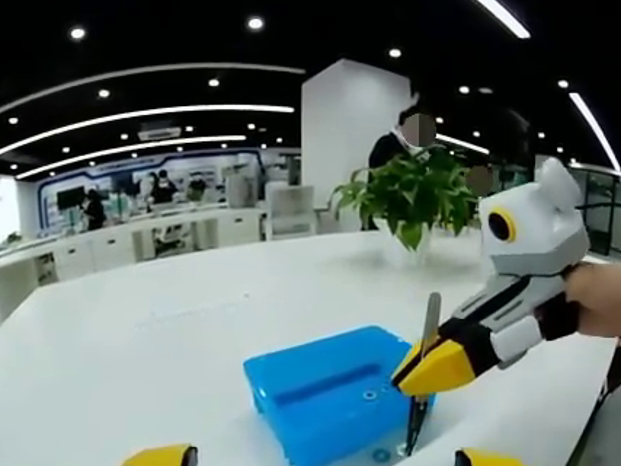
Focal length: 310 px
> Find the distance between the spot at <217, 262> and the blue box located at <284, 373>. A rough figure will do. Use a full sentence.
The estimated distance from the blue box located at <284, 373> to the spot at <217, 262> is 0.7 meters.
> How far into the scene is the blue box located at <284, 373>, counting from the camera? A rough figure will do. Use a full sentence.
The distance between the lens and the blue box located at <284, 373> is 0.3 meters.
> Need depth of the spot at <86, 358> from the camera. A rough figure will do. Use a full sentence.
The range from the camera to the spot at <86, 358> is 0.4 meters.
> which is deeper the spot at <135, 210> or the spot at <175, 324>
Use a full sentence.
Ranking the spot at <135, 210> and the spot at <175, 324> by depth, the farther comes out as the spot at <135, 210>.
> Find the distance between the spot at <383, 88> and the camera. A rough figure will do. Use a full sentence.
From where the picture was taken, the spot at <383, 88> is about 3.3 meters away.
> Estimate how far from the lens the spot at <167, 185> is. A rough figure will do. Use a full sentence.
The distance between the lens and the spot at <167, 185> is 4.9 meters.
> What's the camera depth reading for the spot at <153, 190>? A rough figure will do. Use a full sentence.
From the viewpoint of this photo, the spot at <153, 190> is 4.8 meters away.
